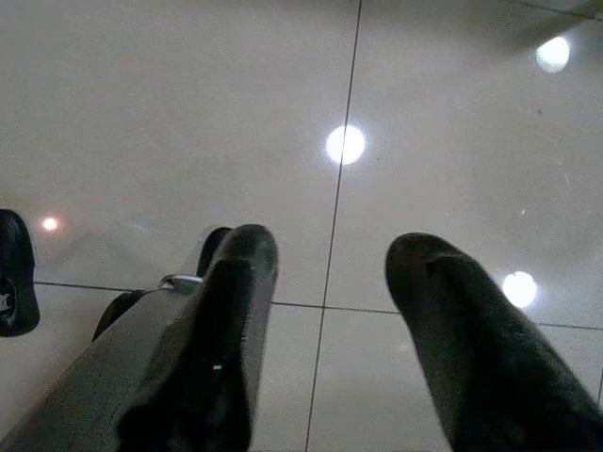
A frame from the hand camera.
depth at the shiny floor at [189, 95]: 59.7 cm
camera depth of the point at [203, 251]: 61.0 cm
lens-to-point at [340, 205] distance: 64.6 cm
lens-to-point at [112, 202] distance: 58.8 cm
